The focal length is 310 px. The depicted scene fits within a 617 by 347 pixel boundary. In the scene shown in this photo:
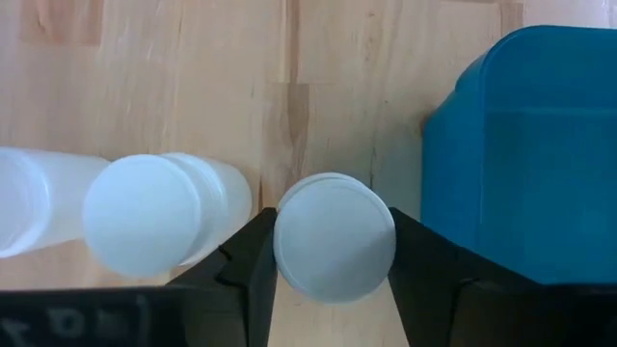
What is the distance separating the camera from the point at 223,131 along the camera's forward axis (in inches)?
6.43

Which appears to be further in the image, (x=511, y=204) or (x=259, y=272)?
(x=511, y=204)

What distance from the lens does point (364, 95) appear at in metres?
0.163

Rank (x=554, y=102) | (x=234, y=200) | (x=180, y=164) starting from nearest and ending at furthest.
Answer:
1. (x=180, y=164)
2. (x=234, y=200)
3. (x=554, y=102)

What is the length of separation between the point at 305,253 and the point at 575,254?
156mm

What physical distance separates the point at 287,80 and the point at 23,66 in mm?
141

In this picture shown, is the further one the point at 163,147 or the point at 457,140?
the point at 163,147

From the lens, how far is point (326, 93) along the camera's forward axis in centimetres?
16.3

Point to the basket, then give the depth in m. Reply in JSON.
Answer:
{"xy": [540, 173], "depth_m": 0.160}

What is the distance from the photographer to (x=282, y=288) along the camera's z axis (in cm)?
16.2

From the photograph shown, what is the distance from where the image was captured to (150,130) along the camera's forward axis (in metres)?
0.164

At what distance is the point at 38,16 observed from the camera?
0.544ft

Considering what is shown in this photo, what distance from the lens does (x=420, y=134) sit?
162 millimetres

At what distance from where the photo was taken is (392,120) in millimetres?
163

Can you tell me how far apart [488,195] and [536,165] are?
3.0 cm

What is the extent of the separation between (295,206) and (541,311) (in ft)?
0.201

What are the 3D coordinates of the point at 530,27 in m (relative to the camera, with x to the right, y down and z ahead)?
(0.068, -0.044, 0.094)

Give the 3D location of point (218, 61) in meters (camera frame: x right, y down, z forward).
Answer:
(-0.047, -0.058, 0.164)
